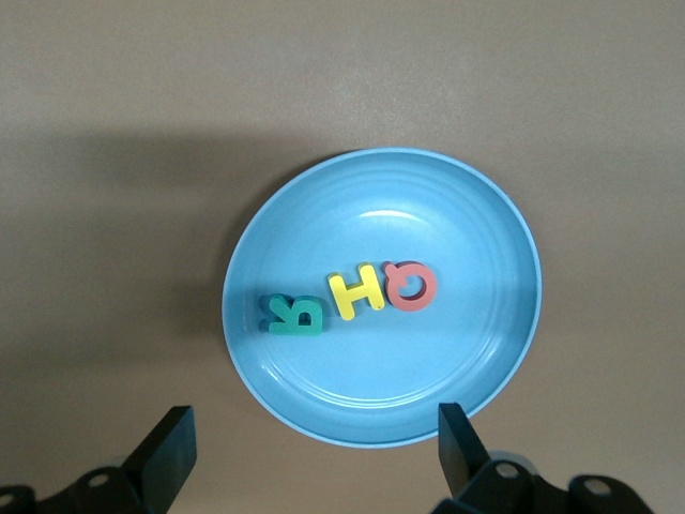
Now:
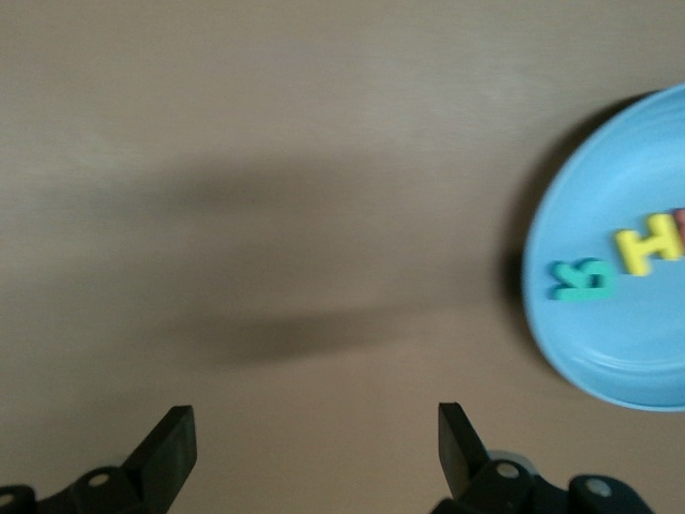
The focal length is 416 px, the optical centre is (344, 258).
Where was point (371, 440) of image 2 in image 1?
[82, 445]
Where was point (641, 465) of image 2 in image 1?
[352, 493]
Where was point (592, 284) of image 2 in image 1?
[301, 321]
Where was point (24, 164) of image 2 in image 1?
out of view
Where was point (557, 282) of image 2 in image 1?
[269, 314]
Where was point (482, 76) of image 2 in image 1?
[207, 101]
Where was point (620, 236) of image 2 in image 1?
[333, 279]
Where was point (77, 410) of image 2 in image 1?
out of view
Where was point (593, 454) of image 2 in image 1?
[308, 480]
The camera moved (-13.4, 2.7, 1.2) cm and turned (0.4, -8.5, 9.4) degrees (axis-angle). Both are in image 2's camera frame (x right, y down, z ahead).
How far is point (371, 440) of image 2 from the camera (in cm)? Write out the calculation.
Match in image 1: (82, 445)
Lens distortion: small
Without the rotation = (82, 445) rotated by (-0.4, 8.5, -9.4) degrees = (191, 468)
Parallax in x = 191 - 371 = -180 px
Pixels from centre = 191 - 344 = -153 px
Depth = (focal length × move right - pixels from centre × move ahead) / parallax = (416 × (-13.4) - (-153) × 1.2) / (-180) = (-5574.4 - (-183.6)) / (-180) = -5390.8 / (-180) = 29.9 cm
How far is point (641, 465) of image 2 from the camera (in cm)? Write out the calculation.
Match in image 1: (352, 493)
Lens distortion: small
Without the rotation = (352, 493) rotated by (-0.4, 8.5, -9.4) degrees = (454, 492)
Parallax in x = 454 - 641 = -187 px
Pixels from centre = 454 - 344 = 110 px
Depth = (focal length × move right - pixels from centre × move ahead) / parallax = (416 × (-13.4) - 110 × 1.2) / (-187) = (-5574.4 - 132) / (-187) = -5706.4 / (-187) = 30.5 cm
